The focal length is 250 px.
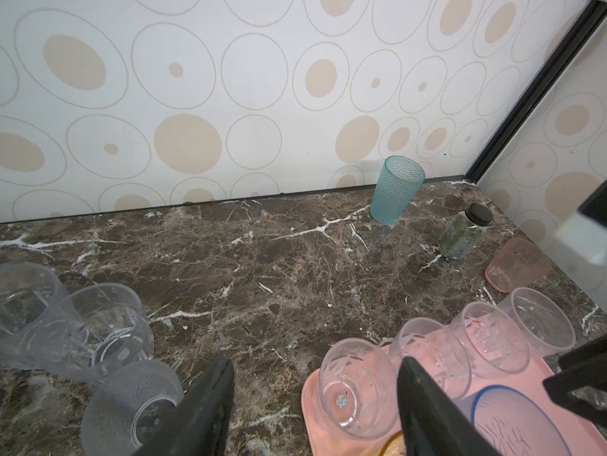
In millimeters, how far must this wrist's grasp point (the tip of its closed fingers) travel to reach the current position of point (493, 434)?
216

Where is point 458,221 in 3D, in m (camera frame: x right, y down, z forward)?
(0.289, -0.012, 0.463)

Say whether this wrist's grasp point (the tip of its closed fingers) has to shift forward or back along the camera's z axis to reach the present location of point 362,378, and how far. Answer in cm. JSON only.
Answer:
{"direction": "forward", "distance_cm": 21.3}

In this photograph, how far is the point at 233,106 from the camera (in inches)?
16.79

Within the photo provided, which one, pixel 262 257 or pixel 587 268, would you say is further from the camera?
pixel 587 268

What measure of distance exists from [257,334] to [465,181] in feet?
2.217

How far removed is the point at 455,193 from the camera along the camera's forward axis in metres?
0.652

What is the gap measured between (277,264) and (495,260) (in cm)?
41.1

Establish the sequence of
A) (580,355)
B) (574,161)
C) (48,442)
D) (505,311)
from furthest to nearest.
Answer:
(574,161) > (505,311) > (48,442) > (580,355)

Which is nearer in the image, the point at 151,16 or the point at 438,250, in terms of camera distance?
the point at 151,16

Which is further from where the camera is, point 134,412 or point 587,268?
point 587,268

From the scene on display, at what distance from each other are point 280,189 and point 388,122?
0.272m

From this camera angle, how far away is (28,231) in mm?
408

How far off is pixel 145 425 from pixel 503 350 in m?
0.445

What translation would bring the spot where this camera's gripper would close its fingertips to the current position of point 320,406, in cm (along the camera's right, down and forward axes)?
(1.6, 12.7, 17.9)

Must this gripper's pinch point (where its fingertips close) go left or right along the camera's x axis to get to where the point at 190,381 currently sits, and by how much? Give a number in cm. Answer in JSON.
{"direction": "left", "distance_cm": 13.9}

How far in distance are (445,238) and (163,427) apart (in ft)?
1.758

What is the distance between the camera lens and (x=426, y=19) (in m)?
0.418

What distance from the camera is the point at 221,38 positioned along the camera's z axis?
14.12 inches

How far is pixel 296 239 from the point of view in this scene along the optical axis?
1.561 feet

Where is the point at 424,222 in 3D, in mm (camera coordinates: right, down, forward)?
(272, -11, 560)

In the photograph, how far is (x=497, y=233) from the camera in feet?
1.892

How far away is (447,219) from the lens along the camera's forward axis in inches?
22.87

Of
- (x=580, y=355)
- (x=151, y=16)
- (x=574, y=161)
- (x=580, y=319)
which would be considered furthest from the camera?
(x=574, y=161)

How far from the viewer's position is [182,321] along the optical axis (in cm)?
35.6

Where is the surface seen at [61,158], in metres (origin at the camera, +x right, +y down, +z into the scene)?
(-0.361, -0.098, 0.399)

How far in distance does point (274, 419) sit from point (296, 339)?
9.1cm
